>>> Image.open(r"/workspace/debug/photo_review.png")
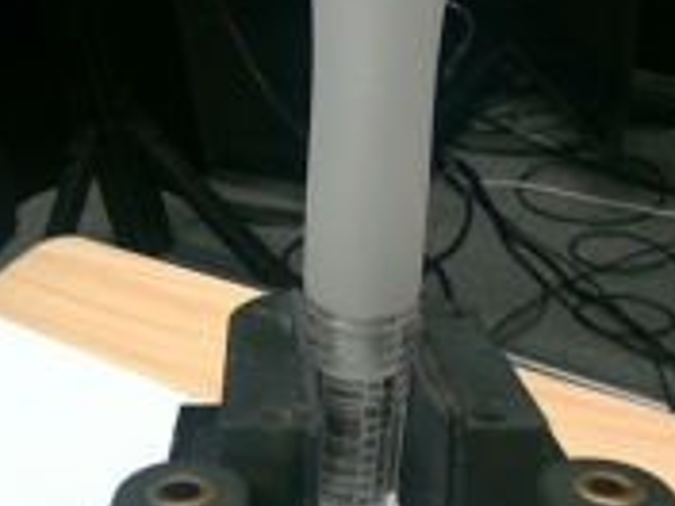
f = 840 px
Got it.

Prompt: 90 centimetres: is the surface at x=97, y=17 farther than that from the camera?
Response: yes

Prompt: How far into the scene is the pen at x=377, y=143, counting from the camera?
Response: 8.0 centimetres

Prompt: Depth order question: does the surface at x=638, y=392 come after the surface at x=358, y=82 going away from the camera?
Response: yes

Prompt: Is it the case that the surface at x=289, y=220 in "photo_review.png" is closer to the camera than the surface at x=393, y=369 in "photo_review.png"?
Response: no

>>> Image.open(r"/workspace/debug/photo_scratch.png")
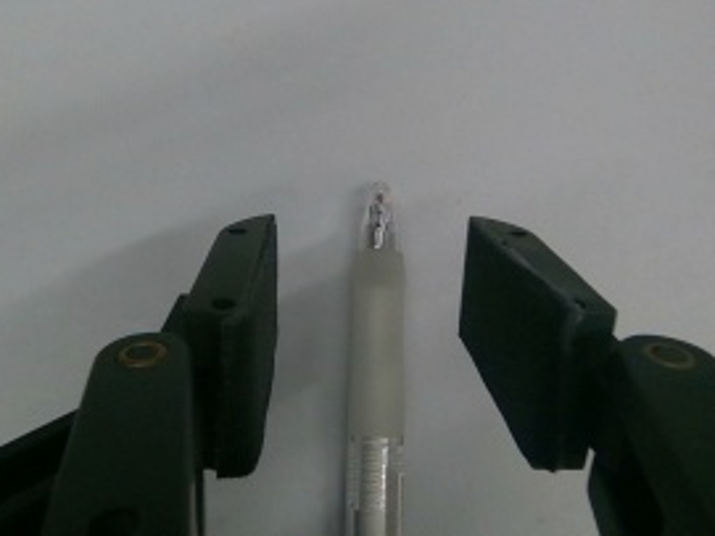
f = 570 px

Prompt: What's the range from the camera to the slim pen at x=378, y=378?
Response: 12.6 centimetres

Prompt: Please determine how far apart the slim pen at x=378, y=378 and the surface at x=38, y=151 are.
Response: 9.1 centimetres

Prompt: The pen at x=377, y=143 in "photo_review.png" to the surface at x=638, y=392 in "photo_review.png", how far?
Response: 124.3 centimetres

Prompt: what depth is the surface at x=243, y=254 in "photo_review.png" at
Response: 147.8 centimetres

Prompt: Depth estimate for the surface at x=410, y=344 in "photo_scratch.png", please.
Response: 13.2 centimetres

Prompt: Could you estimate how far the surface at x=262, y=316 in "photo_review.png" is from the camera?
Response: 9.8 centimetres

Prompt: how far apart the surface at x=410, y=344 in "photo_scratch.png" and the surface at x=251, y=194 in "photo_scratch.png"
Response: 5.0 centimetres

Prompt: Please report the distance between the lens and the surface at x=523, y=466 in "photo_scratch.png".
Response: 13.2 centimetres

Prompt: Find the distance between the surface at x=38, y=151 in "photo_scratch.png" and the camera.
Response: 12.4 centimetres

